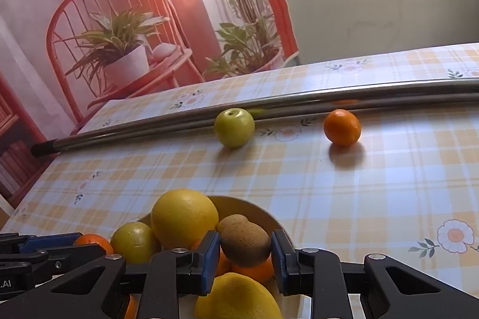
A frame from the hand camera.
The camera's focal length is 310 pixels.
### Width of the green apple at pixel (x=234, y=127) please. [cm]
4.7 cm

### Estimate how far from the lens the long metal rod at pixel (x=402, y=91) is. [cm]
29.7 cm

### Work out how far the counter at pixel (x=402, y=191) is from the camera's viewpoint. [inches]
9.3 in

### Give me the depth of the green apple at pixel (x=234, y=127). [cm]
34.0 cm

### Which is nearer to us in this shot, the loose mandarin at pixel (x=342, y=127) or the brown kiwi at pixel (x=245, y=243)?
The brown kiwi

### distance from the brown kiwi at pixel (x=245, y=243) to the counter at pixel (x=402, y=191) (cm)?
17.0 cm

